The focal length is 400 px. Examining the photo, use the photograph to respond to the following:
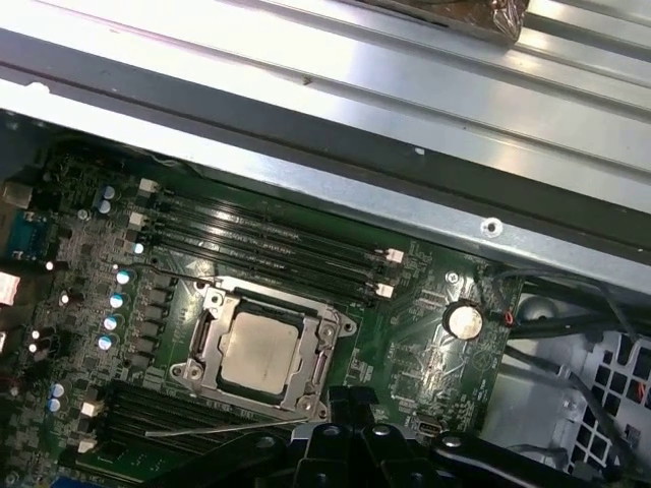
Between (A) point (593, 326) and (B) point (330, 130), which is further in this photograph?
(A) point (593, 326)

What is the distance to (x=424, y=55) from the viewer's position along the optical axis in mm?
273

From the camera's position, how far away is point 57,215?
0.252 metres

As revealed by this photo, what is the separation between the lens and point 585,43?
26.8cm

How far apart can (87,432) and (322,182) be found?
23.0cm

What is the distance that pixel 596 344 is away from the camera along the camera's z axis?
0.860 ft

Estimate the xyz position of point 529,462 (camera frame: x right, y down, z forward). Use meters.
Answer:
(0.052, 0.053, 0.100)

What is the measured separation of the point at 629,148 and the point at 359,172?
0.866 ft

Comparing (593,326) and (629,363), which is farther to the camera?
(593,326)

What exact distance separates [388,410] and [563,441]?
12.1 cm

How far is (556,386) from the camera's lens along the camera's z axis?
26.4 cm

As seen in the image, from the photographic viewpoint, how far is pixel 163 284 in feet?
0.801

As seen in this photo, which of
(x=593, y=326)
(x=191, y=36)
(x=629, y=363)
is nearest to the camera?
(x=629, y=363)

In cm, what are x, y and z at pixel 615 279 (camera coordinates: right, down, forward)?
(7.2, 0.7, 9.8)

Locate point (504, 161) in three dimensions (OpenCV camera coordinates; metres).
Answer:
(0.122, -0.060, 0.271)

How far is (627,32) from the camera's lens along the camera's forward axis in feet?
0.868

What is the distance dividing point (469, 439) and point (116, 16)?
325 mm

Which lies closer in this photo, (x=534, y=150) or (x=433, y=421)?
(x=433, y=421)

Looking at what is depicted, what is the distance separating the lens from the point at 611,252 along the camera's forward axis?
0.322 ft

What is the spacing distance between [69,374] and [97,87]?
0.221 meters

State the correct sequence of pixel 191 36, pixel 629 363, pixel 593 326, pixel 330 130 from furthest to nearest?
pixel 191 36 > pixel 593 326 > pixel 629 363 > pixel 330 130

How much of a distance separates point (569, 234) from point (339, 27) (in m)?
0.236

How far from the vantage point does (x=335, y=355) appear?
0.824 feet
